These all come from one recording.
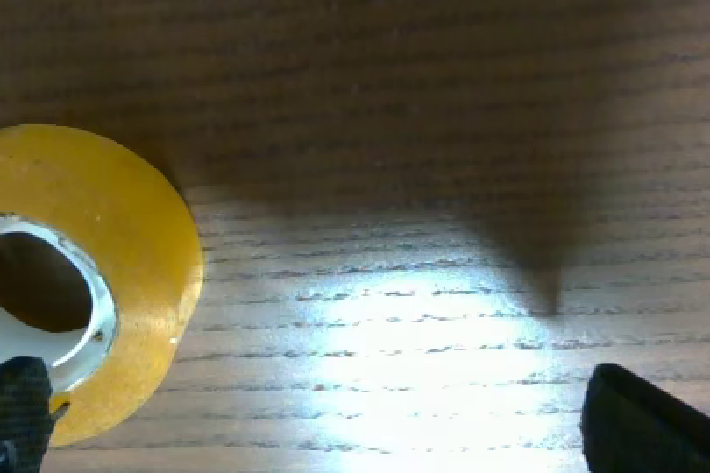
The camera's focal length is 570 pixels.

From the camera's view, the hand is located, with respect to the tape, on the right.
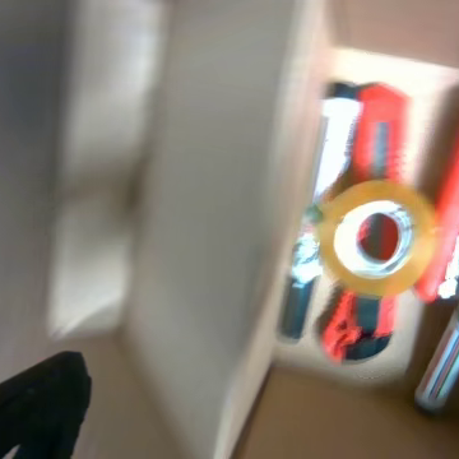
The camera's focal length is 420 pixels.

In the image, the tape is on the right.
